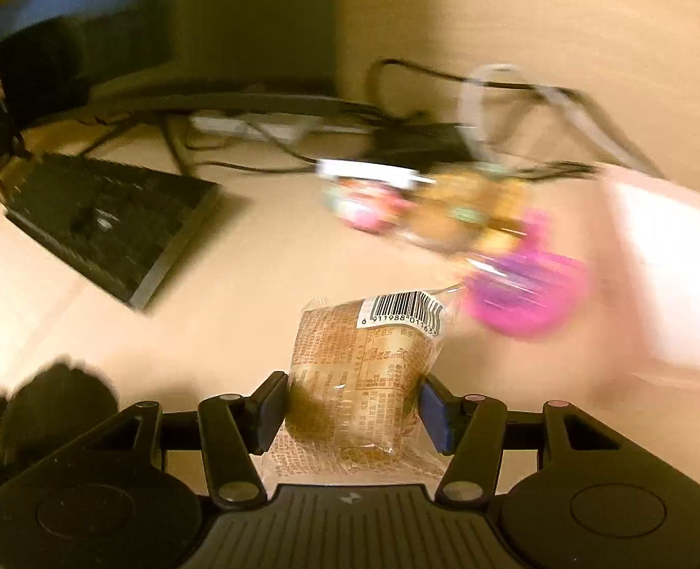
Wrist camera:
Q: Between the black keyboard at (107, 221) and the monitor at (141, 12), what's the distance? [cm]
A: It's about 21.2 centimetres.
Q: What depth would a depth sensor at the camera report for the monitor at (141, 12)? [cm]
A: Looks like 26.3 centimetres.
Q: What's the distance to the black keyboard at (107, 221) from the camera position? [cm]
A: Roughly 31.4 centimetres from the viewpoint.
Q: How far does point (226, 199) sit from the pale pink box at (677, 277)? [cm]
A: Close to 42.8 centimetres.
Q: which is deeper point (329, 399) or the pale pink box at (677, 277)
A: The pale pink box at (677, 277) is the farther one.
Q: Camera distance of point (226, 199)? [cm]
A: About 36.9 centimetres from the camera.
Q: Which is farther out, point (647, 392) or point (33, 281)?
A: Point (33, 281), it's more distant.
